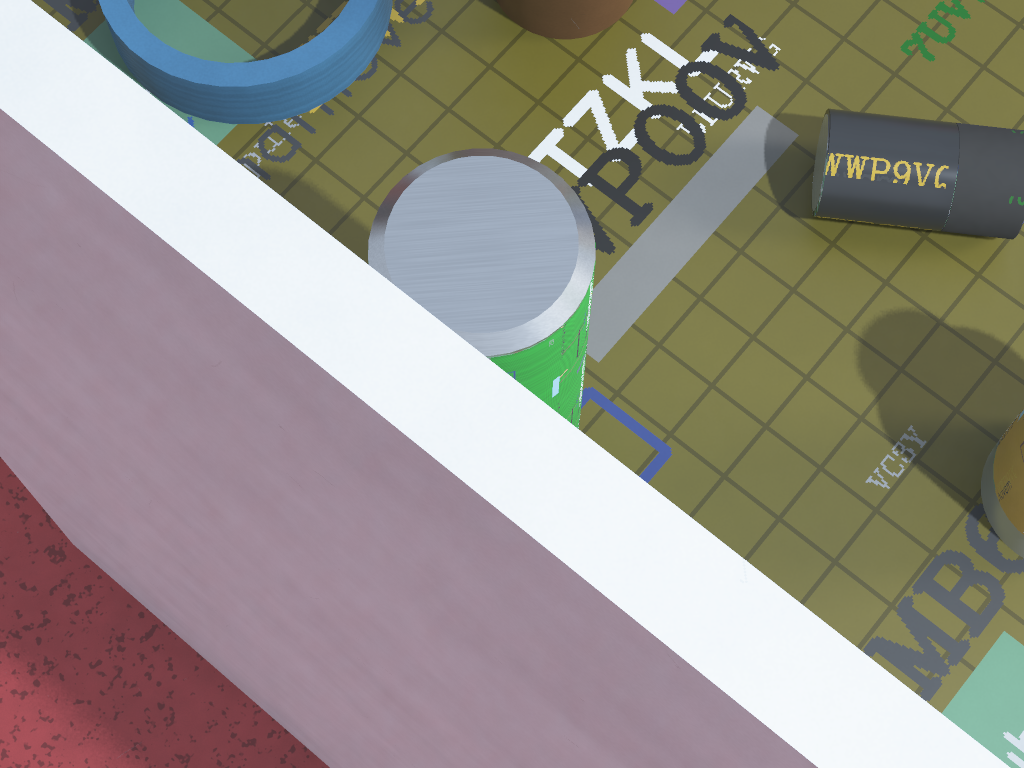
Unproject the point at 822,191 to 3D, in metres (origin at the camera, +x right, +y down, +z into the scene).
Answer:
(0.092, -0.057, 0.555)

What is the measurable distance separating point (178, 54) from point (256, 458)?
0.174 metres

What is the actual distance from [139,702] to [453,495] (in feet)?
3.127

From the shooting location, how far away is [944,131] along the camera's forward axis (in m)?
0.555

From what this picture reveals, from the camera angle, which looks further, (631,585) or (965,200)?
(965,200)

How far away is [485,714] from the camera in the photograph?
52.3 cm

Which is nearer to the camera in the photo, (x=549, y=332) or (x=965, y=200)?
(x=549, y=332)

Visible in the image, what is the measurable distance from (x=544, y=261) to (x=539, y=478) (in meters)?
0.117

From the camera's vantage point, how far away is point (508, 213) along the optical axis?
0.432 metres

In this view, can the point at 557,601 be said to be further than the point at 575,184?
No

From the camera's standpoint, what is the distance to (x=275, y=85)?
1.874ft

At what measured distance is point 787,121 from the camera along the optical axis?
1.940 ft

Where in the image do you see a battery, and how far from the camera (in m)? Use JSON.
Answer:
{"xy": [919, 174], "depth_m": 0.550}

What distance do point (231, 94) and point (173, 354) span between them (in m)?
0.174

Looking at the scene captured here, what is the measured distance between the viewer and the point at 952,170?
0.550m

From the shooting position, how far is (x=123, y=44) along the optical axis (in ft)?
1.893

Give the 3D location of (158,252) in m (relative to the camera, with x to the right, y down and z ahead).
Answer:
(-0.066, -0.024, 0.347)

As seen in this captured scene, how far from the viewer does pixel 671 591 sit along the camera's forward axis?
0.313 metres
